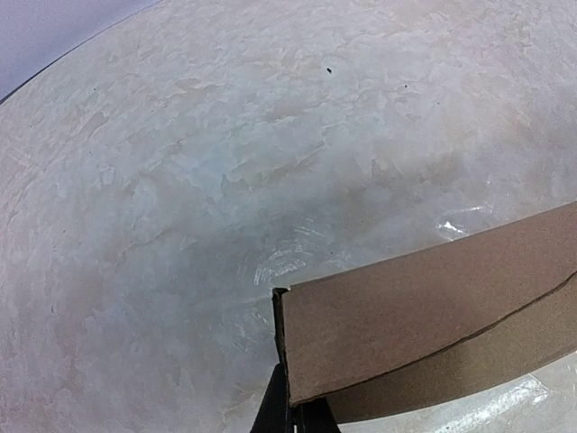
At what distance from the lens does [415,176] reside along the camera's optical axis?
0.693ft

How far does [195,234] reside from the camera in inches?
8.77

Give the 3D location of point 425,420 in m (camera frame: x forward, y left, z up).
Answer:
(0.158, -0.085, -0.127)

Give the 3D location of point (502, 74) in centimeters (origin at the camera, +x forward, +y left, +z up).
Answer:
(22.9, -19.8, 13.2)

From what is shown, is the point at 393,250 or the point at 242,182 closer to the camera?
the point at 393,250

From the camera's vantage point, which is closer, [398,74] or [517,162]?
[517,162]

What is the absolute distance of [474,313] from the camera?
8.0 cm

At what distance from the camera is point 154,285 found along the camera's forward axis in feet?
0.706

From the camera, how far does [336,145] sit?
228 mm

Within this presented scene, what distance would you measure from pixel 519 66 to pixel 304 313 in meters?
0.312

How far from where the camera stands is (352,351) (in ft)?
0.258

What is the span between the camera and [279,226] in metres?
0.215

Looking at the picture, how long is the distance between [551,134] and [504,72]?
0.074 m

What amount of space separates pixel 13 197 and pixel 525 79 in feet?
1.849

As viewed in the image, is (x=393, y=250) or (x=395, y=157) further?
(x=395, y=157)

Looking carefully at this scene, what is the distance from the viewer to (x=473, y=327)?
76mm

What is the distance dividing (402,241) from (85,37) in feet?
1.666
